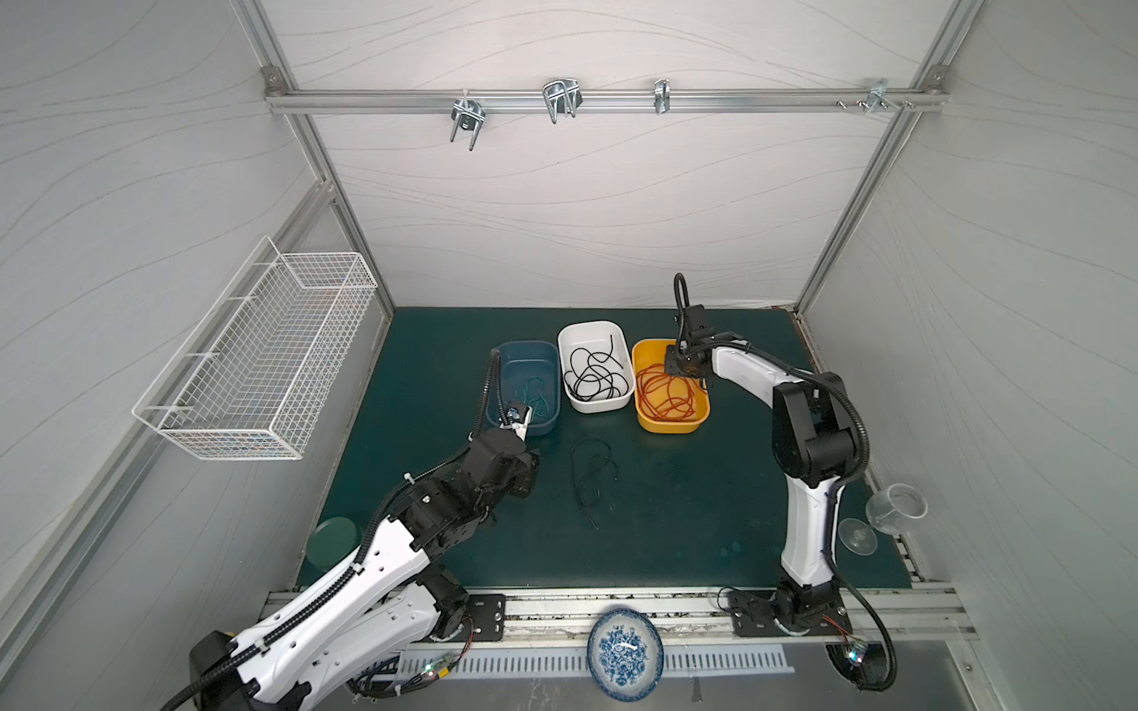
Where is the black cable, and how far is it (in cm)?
(578, 472), 93.9 cm
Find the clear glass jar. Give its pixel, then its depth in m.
(881, 511), 0.732 m
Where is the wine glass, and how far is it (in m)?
(856, 535), 0.835 m
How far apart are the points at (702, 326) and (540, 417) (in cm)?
43.1
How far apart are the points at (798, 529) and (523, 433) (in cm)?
43.3
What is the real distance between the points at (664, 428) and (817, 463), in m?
0.444
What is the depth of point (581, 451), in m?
0.961
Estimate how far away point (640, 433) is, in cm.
98.7
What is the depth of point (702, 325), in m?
0.835
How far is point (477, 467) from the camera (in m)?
0.547
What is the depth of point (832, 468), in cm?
57.5
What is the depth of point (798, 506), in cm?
62.3
